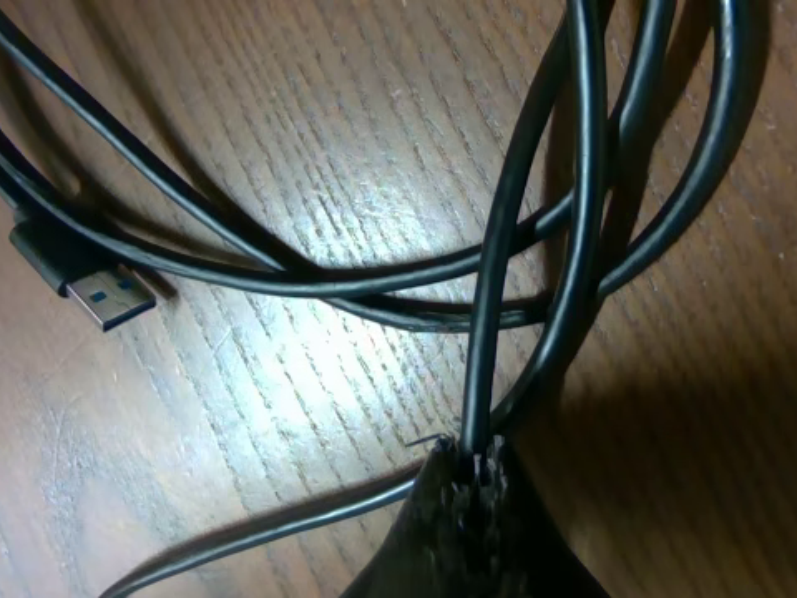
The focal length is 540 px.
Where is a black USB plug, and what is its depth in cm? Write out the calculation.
Pixel: (88, 279)
Edges: (17, 223), (135, 315)
Apparent span = √((135 − 17)² + (315 − 223)²) = 150 px
Real span ≈ 3.3 cm
Depth = focal length × real span ÷ apparent span = 540 × 3.3 ÷ 150 = 11.9 cm
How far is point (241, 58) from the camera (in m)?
0.105
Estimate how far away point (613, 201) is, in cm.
9.0
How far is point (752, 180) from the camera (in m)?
0.084
